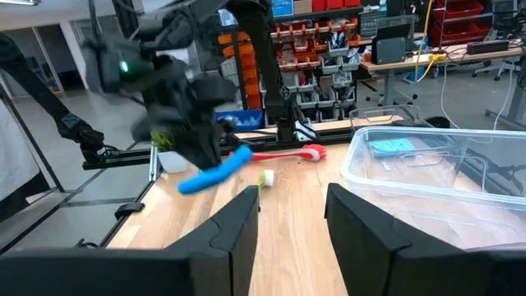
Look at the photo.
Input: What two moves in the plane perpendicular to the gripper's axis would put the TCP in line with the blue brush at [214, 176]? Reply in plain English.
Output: Go 0.08 meters left and 0.10 meters down.
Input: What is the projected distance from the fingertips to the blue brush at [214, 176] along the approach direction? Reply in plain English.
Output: Something like 0.22 meters.
